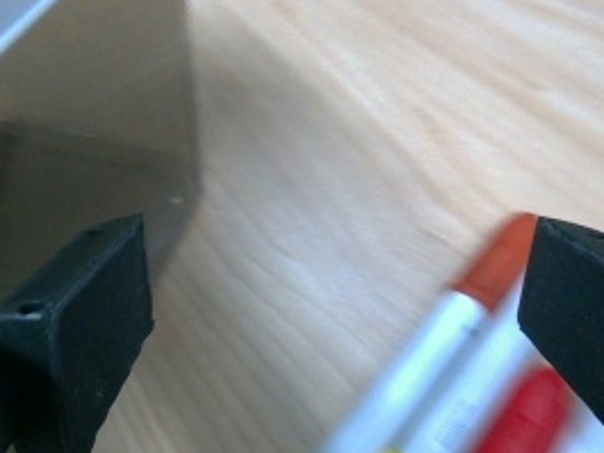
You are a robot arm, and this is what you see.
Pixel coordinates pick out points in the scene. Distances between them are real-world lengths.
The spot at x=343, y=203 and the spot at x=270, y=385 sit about 78 millimeters from each other.
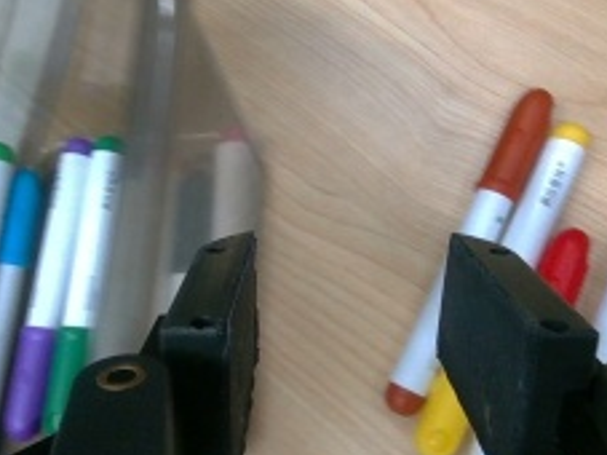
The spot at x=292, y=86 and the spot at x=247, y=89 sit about 22 millimeters from each other.
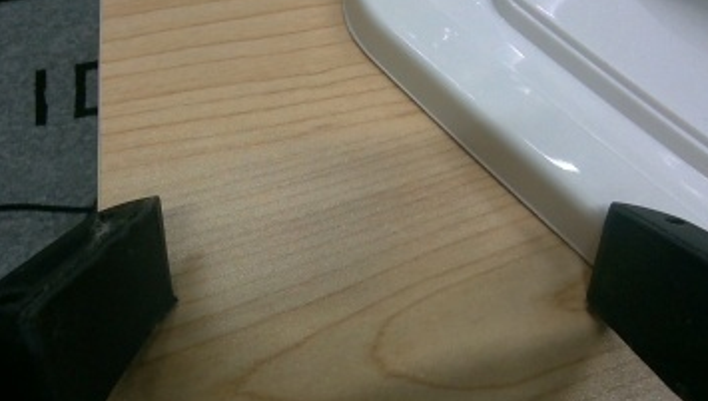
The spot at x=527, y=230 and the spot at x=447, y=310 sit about 29 millimeters from each other.
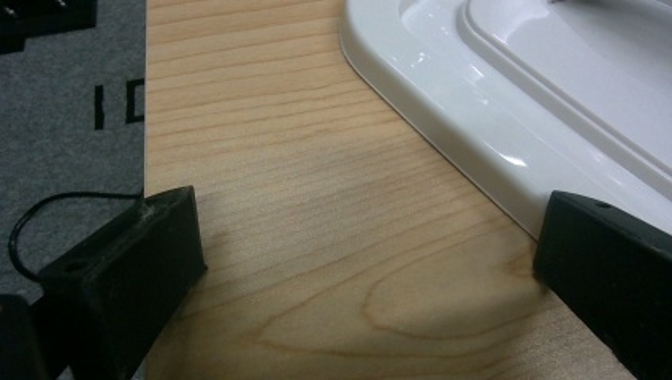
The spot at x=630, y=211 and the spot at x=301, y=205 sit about 99 millimeters from each other.
